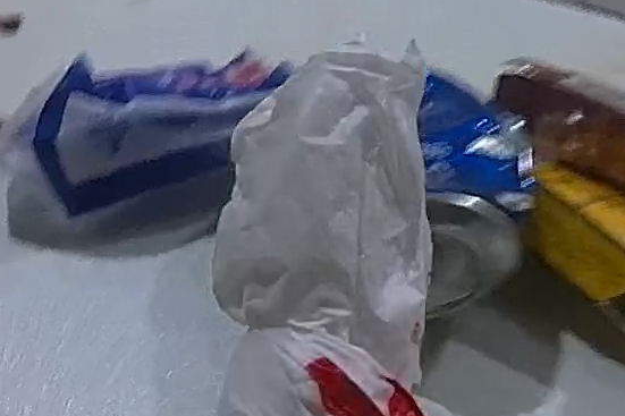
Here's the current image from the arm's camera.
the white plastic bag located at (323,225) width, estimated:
3.8cm.
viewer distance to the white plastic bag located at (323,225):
15.0cm.
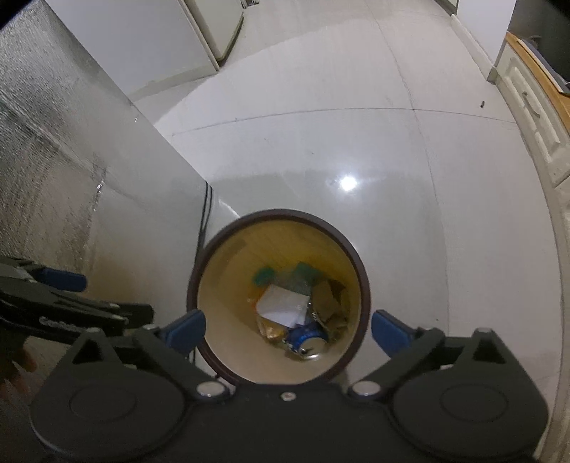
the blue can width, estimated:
6.8cm.
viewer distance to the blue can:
43.8cm.
